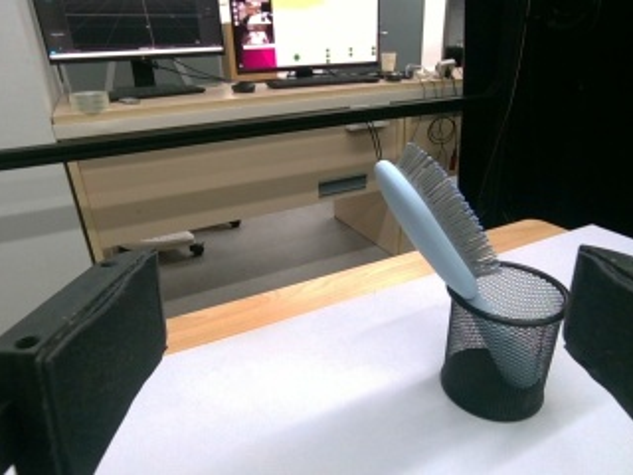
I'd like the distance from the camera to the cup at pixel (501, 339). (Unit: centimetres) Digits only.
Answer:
30.4
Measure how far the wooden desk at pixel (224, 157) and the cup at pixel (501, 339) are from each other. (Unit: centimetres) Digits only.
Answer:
126.2
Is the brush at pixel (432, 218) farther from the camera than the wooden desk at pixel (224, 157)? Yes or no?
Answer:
No.
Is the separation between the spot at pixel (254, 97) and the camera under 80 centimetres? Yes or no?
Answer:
No.
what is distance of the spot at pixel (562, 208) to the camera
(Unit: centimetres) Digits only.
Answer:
154.4
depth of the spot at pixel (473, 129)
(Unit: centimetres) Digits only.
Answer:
148.1
